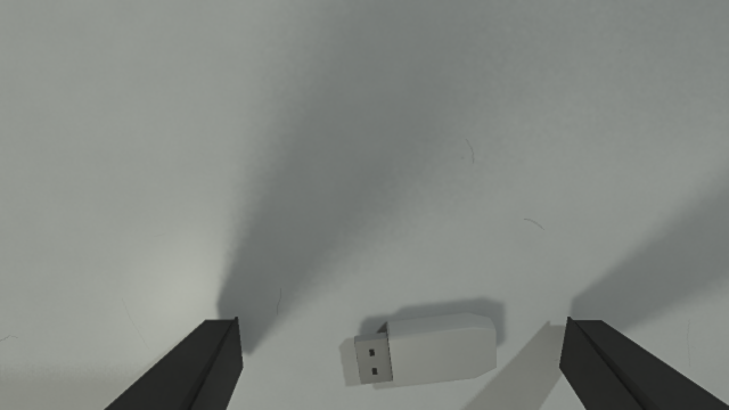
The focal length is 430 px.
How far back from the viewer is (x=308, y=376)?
0.403 feet

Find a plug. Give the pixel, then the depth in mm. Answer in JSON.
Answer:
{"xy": [428, 350], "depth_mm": 111}

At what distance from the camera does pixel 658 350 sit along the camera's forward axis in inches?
4.82

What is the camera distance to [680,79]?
0.320 feet

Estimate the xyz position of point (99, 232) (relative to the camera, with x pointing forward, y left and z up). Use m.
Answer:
(0.107, 0.067, -0.007)

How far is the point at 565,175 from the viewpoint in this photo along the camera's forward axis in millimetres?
105

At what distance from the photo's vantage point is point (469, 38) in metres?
0.094

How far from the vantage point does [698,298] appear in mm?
117

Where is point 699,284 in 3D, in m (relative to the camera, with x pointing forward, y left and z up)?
(0.116, -0.091, -0.021)

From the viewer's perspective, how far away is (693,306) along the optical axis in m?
0.118

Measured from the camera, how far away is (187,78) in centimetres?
9.5
